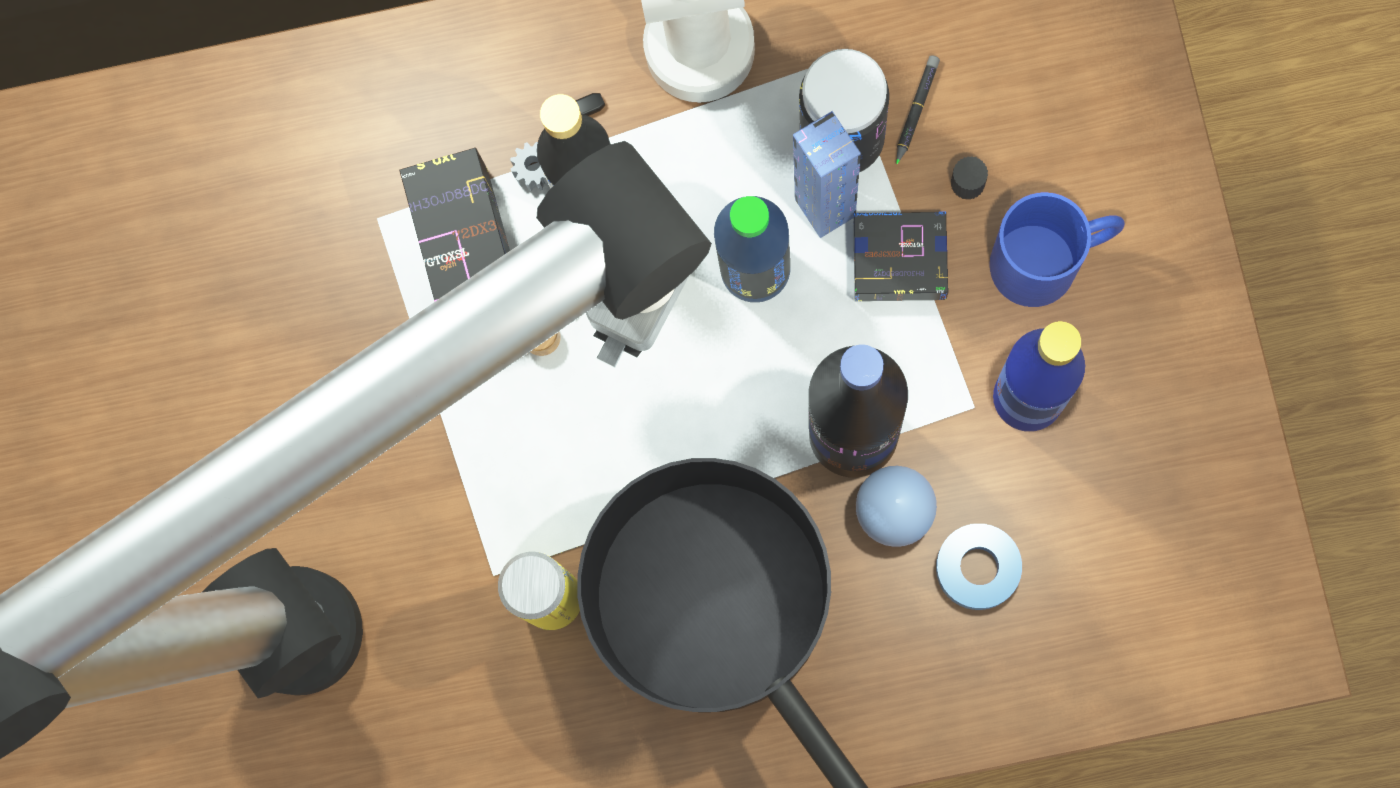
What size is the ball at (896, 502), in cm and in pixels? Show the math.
Real size ≈ 6.5 cm
Edge pixels: (896, 466), (896, 546)
Size in the image = 546 - 466 = 80 px
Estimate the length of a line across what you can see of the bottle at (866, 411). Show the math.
Real size ≈ 7.3 cm
Edge pixels: (808, 411), (905, 411)
Size in the image = 905 - 808 = 97 px
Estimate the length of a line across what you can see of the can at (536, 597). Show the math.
Real size ≈ 5.1 cm
Edge pixels: (525, 620), (555, 562)
Size in the image = √((555 - 525)² + (620 - 562)²) = 65 px
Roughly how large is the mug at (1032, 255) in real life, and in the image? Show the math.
Real size ≈ 9.8 cm
Edge pixels: (1000, 291), (1077, 206)
Size in the image = √((1077 - 1000)² + (291 - 206)²) = 115 px
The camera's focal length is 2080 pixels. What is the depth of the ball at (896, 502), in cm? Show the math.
Distance = focal length · real size / size in the image = 2080 · 6.5 / 80 = 169.0 cm
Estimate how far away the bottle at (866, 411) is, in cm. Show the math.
Distance = focal length · real size / size in the image = 2080 · 7.3 / 97 = 156.5 cm
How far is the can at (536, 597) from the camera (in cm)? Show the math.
Distance = focal length · real size / size in the image = 2080 · 5.1 / 65 = 163.2 cm
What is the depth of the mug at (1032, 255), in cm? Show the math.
Distance = focal length · real size / size in the image = 2080 · 9.8 / 115 = 177.3 cm
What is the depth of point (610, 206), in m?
1.351
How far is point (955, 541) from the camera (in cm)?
172.6
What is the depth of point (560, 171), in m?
1.660
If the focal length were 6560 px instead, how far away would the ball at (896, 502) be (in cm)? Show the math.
Distance = focal length · real size / size in the image = 6560 · 6.5 / 80 = 533.0 cm
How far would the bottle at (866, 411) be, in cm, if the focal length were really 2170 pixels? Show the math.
Distance = focal length · real size / size in the image = 2170 · 7.3 / 97 = 163.3 cm
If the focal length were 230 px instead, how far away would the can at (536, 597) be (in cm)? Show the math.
Distance = focal length · real size / size in the image = 230 · 5.1 / 65 = 18.0 cm
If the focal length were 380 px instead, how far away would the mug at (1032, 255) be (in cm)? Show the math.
Distance = focal length · real size / size in the image = 380 · 9.8 / 115 = 32.4 cm
